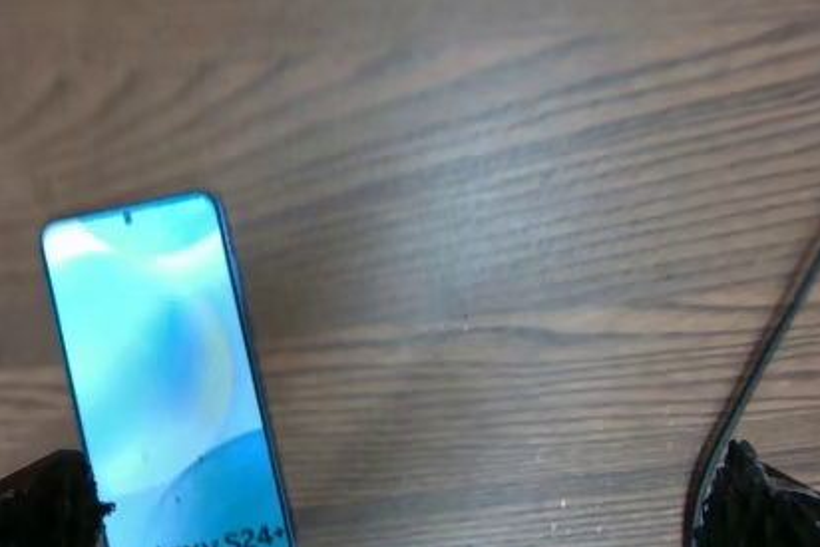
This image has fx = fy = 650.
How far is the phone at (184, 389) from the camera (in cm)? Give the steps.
Actual size ~ 7.4 cm
Opposite edges: (78, 413), (257, 374)
Size in the image = sqrt((257 - 78)**2 + (413 - 374)**2) = 183 px
Depth = focal length * actual size / size in the image = 650 * 7.4 / 183 = 26.3 cm
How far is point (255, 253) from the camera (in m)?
0.28
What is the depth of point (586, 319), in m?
0.28
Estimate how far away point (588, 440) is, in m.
0.28
